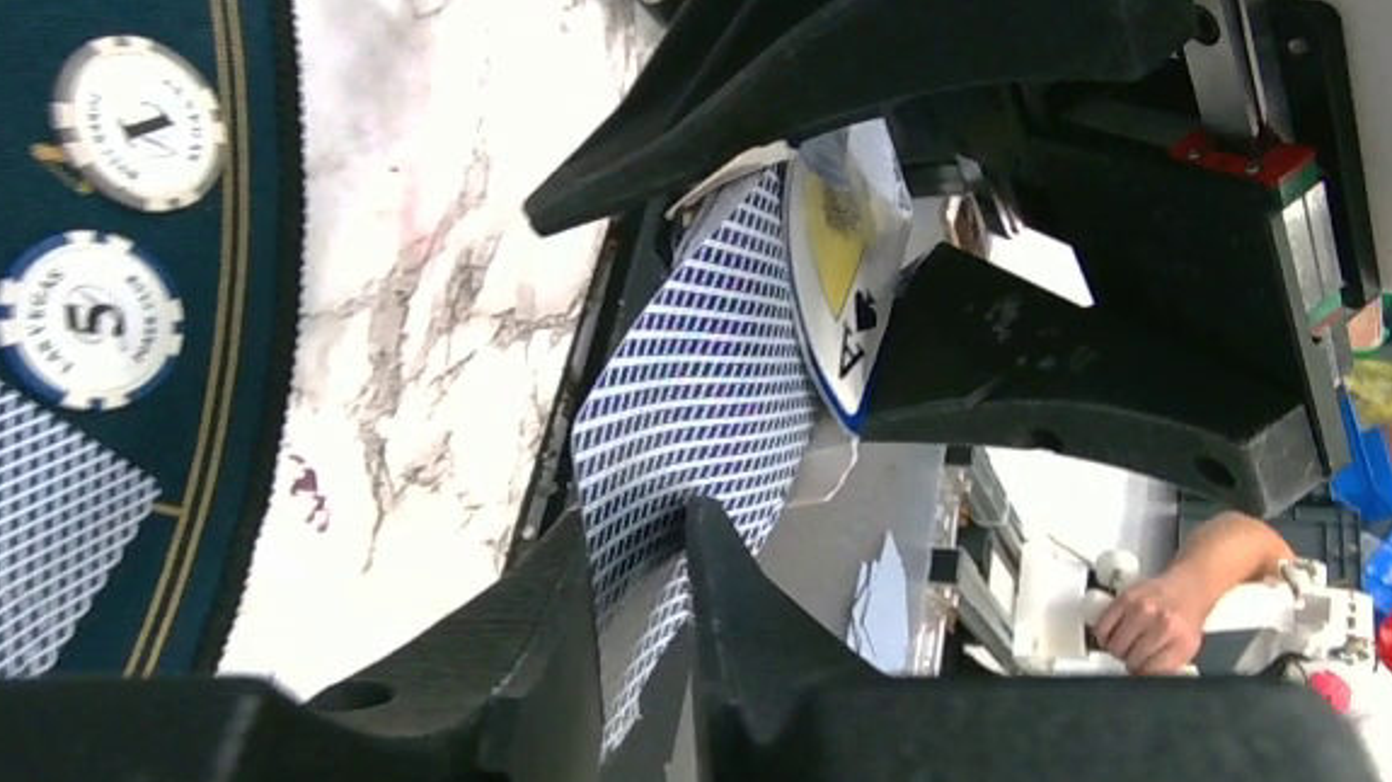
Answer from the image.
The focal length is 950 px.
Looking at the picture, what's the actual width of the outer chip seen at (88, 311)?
Approx. 3.8 centimeters.
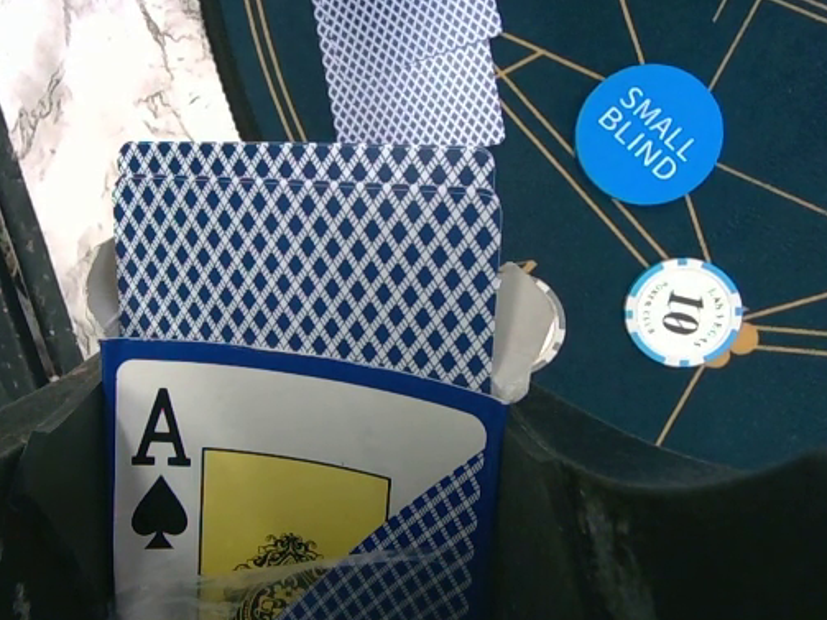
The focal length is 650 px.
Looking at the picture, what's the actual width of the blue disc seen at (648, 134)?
Approx. 5.0 centimeters.
